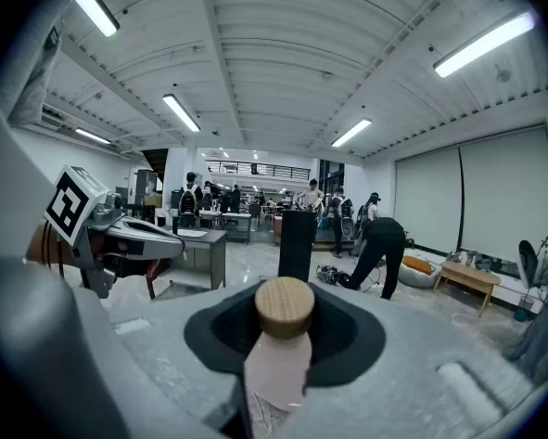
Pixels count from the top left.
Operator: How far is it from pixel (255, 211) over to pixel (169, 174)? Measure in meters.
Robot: 3.179 meters
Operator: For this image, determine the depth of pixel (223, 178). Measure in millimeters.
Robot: 5194 millimeters
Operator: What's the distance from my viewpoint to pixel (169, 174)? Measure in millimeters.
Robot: 3877 millimeters
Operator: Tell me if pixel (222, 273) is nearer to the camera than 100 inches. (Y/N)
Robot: Y
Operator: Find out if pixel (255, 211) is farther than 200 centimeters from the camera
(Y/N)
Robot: Y
